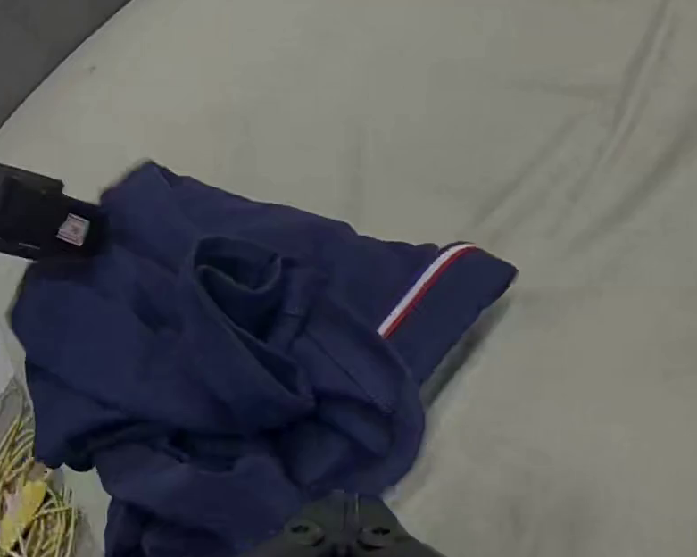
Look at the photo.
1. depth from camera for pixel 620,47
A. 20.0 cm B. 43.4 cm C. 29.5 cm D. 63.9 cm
C. 29.5 cm
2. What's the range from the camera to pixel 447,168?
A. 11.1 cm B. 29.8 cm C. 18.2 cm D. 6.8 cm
B. 29.8 cm
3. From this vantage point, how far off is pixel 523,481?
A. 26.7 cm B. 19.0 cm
B. 19.0 cm
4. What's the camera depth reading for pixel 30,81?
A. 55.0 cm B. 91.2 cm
B. 91.2 cm
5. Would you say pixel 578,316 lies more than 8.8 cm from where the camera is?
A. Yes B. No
A. Yes
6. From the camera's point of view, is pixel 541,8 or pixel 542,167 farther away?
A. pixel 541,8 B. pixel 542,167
A. pixel 541,8
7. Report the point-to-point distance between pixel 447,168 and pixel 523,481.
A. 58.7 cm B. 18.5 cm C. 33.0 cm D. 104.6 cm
B. 18.5 cm
